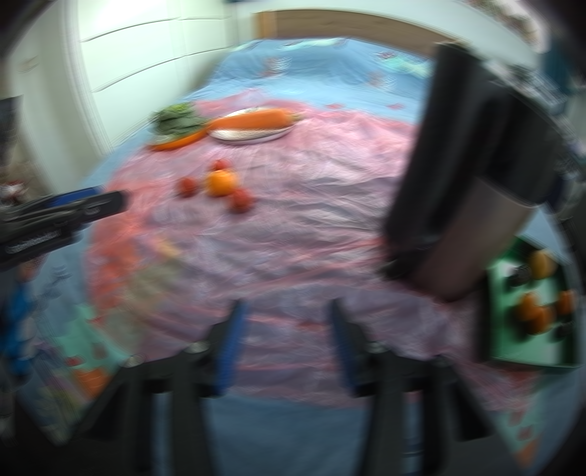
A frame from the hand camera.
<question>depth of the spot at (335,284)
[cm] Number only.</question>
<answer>22.3</answer>
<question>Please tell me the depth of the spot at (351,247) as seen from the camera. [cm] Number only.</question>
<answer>25.5</answer>
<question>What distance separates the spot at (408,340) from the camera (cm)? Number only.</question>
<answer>18.1</answer>
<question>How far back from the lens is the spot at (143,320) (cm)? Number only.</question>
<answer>20.7</answer>
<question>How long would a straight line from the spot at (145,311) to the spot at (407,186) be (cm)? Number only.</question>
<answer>27.7</answer>
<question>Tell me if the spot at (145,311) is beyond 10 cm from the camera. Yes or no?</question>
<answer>Yes</answer>
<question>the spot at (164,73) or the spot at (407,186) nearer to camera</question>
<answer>spot at (407,186)</answer>
